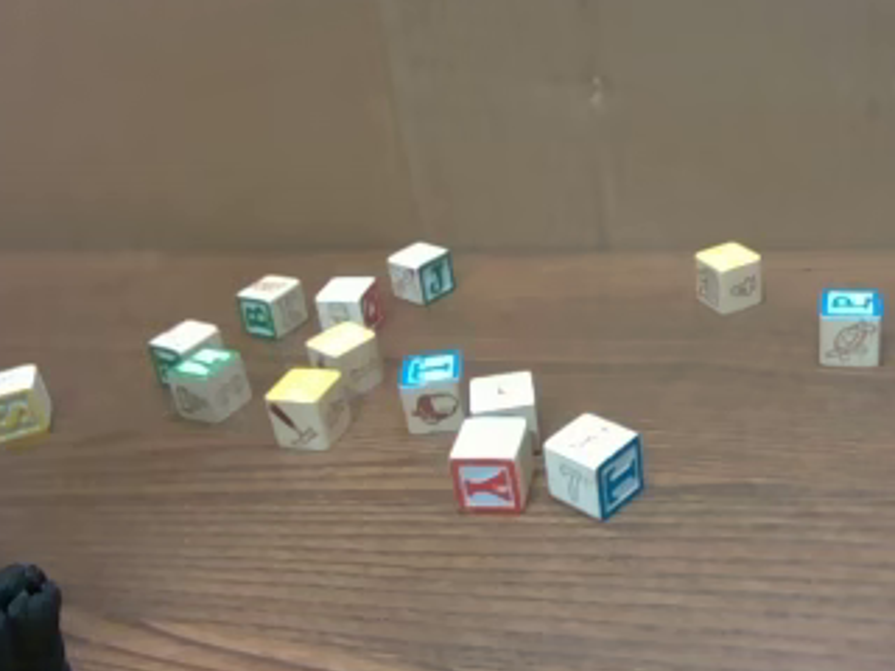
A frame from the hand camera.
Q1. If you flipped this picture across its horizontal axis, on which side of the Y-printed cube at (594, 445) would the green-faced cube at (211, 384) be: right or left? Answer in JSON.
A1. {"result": "left"}

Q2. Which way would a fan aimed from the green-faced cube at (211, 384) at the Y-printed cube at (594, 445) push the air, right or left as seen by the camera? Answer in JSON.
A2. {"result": "right"}

